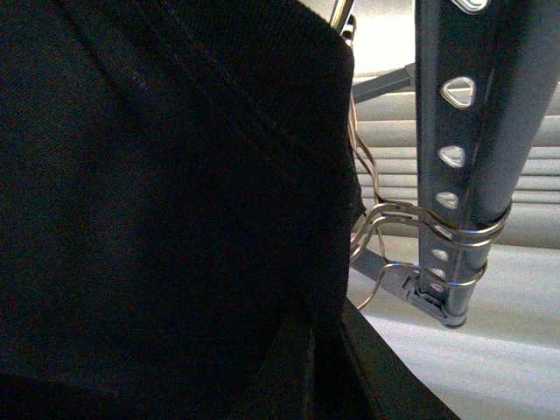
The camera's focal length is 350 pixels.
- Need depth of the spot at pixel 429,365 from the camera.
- ~65.0cm.
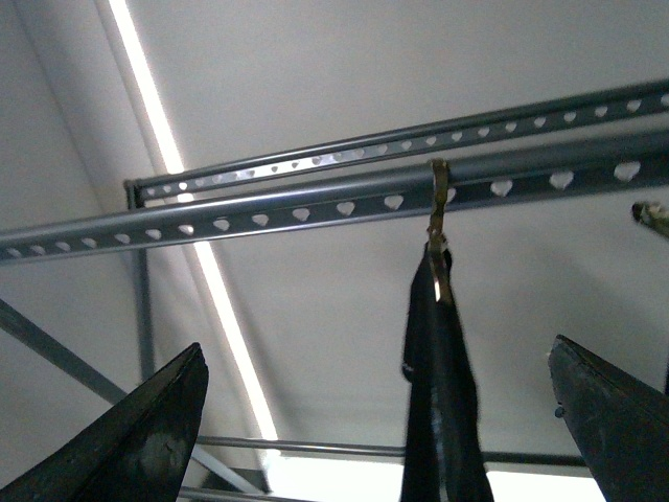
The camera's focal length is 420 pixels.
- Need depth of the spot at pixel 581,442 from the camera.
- ~8.8cm.
